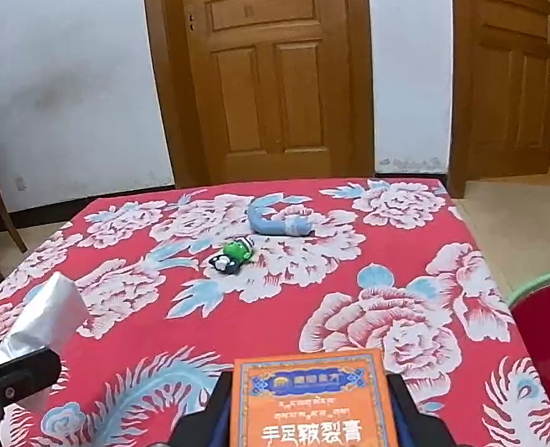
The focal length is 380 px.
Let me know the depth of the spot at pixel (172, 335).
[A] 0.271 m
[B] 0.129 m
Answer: A
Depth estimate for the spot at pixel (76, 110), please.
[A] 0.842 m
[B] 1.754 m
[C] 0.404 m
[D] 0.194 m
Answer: B
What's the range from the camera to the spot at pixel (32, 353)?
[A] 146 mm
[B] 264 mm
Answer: A
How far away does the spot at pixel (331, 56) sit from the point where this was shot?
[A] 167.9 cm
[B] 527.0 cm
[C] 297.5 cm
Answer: A
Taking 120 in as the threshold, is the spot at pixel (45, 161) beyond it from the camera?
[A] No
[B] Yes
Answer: A
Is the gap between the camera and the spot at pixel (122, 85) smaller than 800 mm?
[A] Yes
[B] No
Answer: B
